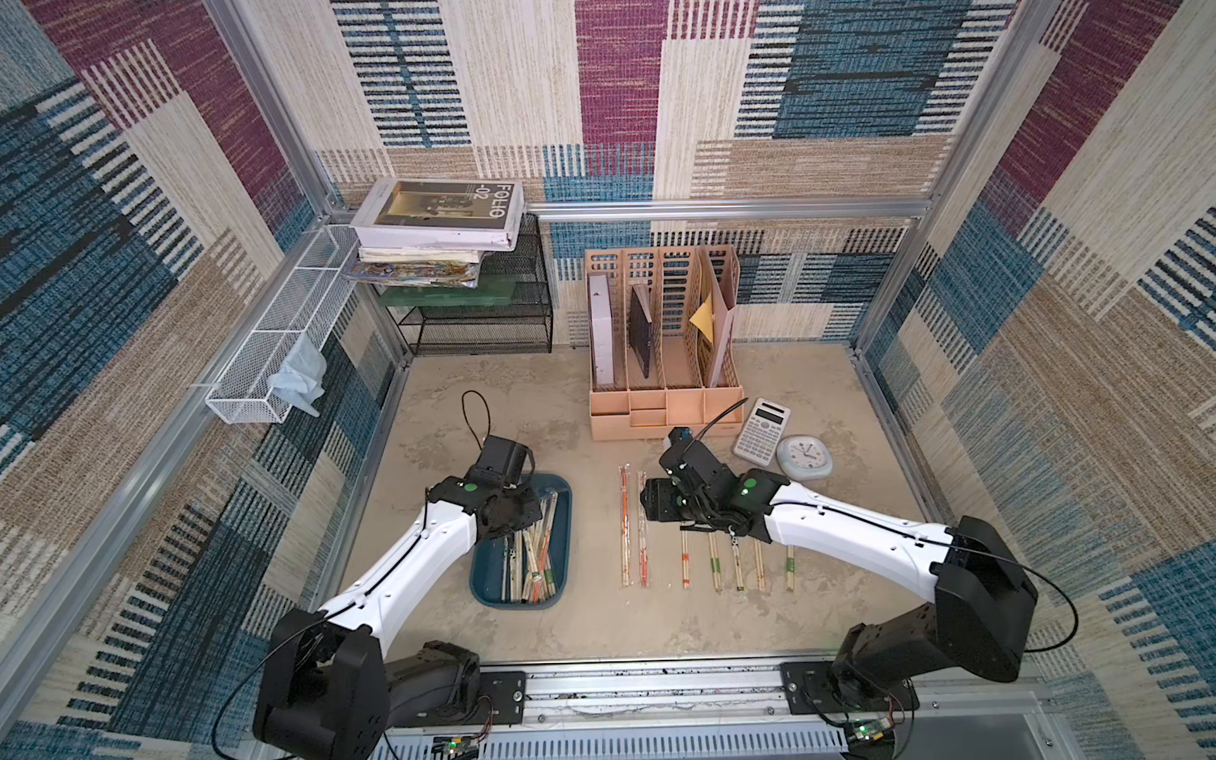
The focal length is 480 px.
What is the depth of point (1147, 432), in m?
0.599
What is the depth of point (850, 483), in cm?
99.1
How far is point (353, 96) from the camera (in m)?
0.806
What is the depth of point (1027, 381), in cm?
77.3
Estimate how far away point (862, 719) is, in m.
0.739
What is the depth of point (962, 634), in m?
0.439
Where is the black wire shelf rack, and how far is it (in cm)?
(507, 311), 118.0 cm
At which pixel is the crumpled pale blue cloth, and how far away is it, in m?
(304, 366), 0.713 m
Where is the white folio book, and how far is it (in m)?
(392, 213), 0.842 m
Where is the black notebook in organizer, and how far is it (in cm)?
(639, 303), 107.3 cm
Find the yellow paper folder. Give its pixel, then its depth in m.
(703, 320), 0.916 m
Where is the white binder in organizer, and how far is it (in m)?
(601, 313), 1.009 m
